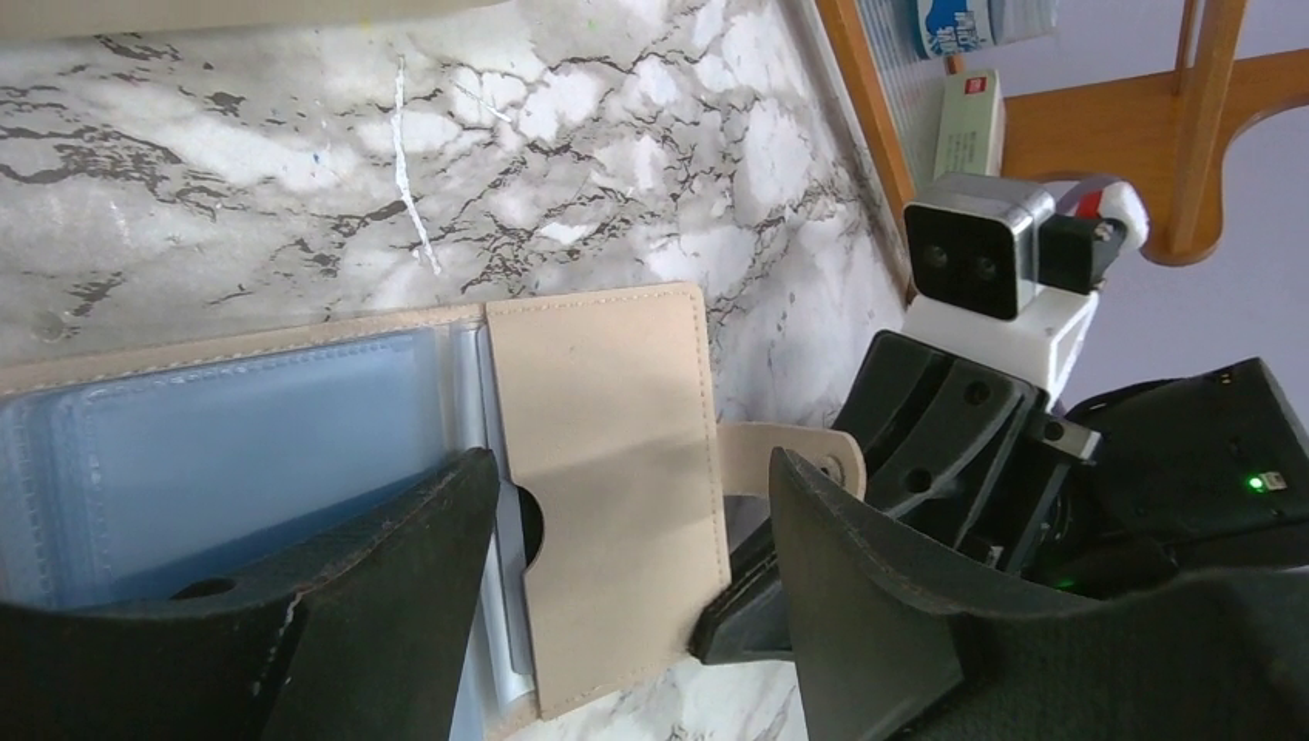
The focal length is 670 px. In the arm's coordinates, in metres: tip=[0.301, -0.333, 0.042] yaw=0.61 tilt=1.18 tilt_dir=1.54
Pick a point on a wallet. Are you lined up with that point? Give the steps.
Wallet: pixel (624, 459)
Going straight down, the gripper lands at: (579, 457)
Gap right in the image ≈ 0.011 m
Gap up in the image ≈ -0.002 m
Image right, in the arm's axes = (cos(yaw), sin(yaw)) = (cos(0.61), sin(0.61)) = (0.820, 0.573)
Image up, in the arm's axes = (-sin(yaw), cos(yaw)) = (-0.573, 0.820)
Move = gap right · image right + gap up · image up = 0.011 · (0.820, 0.573) + (-0.002) · (-0.573, 0.820) = (0.010, 0.005) m
New position = tip + move = (0.301, -0.333) + (0.010, 0.005) = (0.311, -0.328) m
Distance to move = √(0.010² + 0.005²) = 0.011 m
Lined up (within 0.02 m)? 0.011 < 0.02, so yes
